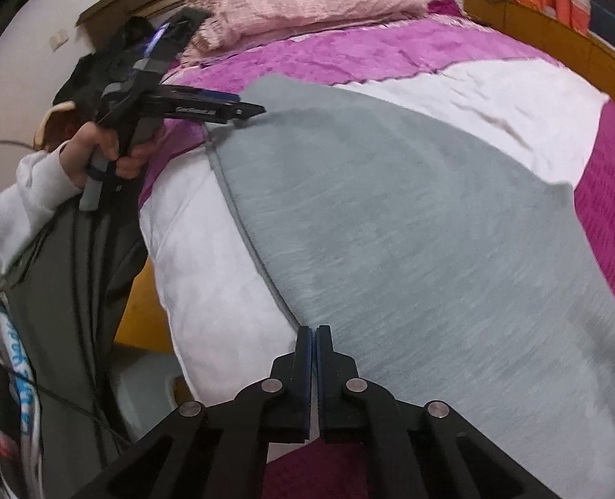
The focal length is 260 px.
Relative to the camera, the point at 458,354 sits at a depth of 10.5cm.
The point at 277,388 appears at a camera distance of 7.2cm.
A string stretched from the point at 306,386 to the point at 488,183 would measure 18.0cm.
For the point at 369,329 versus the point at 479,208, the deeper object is the point at 479,208.
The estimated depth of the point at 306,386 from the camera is 7.8cm.
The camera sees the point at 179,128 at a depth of 27.1cm.
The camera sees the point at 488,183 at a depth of 15.4cm.
